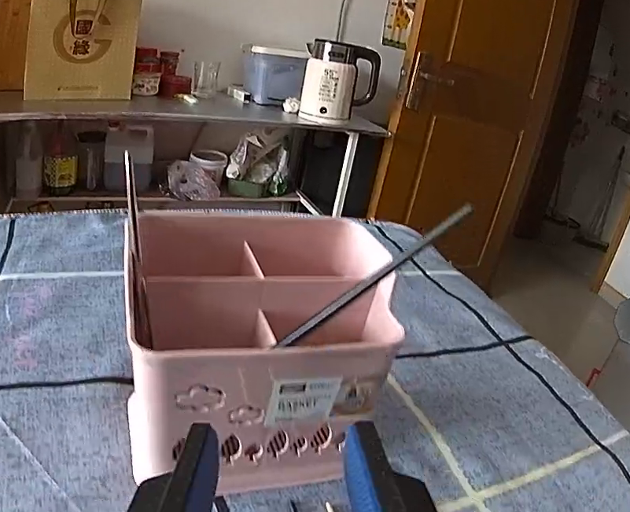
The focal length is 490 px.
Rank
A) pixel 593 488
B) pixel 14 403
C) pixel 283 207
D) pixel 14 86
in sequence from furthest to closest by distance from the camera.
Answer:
pixel 283 207 > pixel 14 86 > pixel 593 488 > pixel 14 403

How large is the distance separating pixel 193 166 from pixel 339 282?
1370 millimetres

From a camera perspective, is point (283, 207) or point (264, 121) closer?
point (264, 121)

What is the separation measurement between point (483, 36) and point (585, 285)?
203.2cm

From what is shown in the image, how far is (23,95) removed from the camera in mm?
1172

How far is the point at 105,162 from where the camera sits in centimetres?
143.8

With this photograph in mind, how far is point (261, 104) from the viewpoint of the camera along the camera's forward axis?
4.852 feet

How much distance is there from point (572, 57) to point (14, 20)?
3159 millimetres

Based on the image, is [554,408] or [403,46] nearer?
[554,408]

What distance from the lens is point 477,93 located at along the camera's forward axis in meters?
1.535

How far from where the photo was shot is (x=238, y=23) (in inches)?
59.89

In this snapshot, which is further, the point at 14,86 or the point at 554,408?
the point at 14,86

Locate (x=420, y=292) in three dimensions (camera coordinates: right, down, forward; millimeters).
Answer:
(122, 41, 551)

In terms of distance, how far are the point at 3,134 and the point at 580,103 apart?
350.8 centimetres

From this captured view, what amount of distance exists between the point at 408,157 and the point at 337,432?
1.344m

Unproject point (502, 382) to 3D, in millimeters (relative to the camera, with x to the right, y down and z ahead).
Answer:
(179, 115, 424)

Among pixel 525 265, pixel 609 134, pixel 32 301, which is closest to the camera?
pixel 32 301

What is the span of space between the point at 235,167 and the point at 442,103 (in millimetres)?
716

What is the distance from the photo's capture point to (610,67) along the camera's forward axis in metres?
3.041

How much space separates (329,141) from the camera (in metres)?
1.638

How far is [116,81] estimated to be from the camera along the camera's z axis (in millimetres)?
1224

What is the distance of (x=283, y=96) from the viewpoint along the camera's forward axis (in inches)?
58.34

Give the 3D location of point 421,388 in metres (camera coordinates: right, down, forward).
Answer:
(0.091, 0.111, 0.393)
